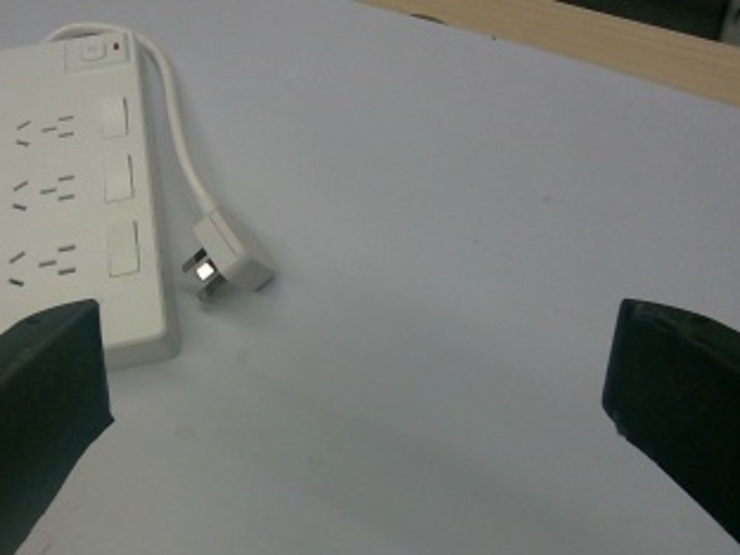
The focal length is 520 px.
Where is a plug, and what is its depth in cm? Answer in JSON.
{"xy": [231, 259], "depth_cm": 23.0}
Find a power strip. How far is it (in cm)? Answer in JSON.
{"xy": [69, 233], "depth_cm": 24.8}
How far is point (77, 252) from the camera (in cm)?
24.3
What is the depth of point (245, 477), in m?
0.22
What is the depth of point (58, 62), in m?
0.31
